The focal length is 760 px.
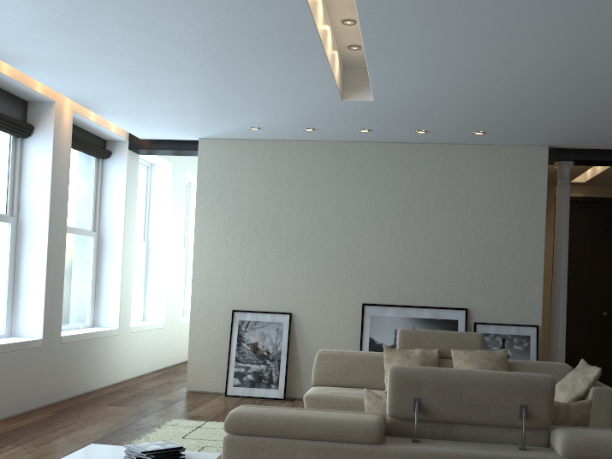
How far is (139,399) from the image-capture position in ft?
26.7

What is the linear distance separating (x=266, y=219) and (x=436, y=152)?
2101 mm

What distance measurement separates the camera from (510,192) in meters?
8.53

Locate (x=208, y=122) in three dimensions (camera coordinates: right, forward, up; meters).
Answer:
(-1.04, 8.18, 1.13)

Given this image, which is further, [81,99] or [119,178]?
[119,178]

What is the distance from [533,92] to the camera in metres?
6.33

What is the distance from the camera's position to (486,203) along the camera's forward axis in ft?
28.1

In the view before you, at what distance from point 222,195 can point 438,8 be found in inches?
190

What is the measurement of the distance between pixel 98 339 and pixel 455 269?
4.16 metres

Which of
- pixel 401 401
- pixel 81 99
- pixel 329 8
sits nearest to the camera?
pixel 401 401

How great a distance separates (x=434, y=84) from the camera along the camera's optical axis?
20.5 feet

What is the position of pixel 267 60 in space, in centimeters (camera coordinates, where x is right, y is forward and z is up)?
(-29, 580, 127)

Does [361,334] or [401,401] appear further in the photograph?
[361,334]

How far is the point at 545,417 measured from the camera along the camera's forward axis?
356cm

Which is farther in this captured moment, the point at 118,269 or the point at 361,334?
the point at 118,269

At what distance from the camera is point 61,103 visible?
7.66m

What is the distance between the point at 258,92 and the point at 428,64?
1713 millimetres

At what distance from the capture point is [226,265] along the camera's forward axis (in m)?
8.90

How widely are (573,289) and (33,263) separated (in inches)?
302

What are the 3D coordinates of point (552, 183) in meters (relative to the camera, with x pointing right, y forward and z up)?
(3.67, 11.33, 0.68)

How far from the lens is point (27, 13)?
502 centimetres

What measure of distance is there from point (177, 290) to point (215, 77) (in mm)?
5850

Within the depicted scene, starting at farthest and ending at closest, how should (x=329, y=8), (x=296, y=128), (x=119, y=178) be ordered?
1. (x=119, y=178)
2. (x=296, y=128)
3. (x=329, y=8)
